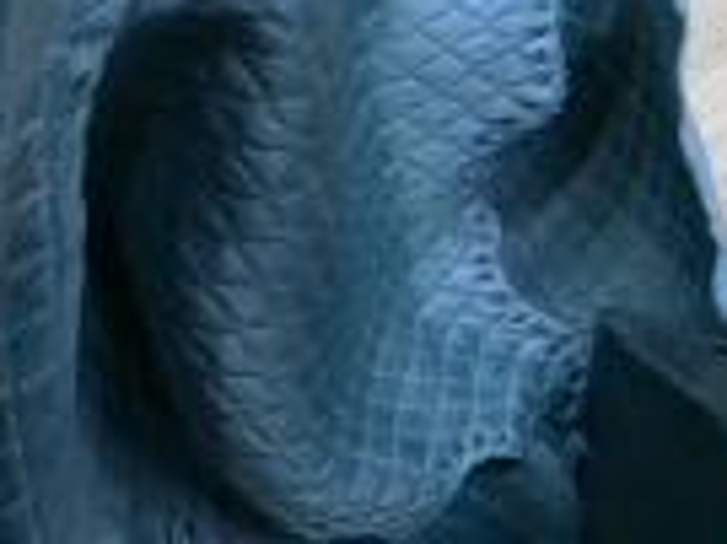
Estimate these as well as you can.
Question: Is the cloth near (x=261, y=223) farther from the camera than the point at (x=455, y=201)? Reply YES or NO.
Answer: NO

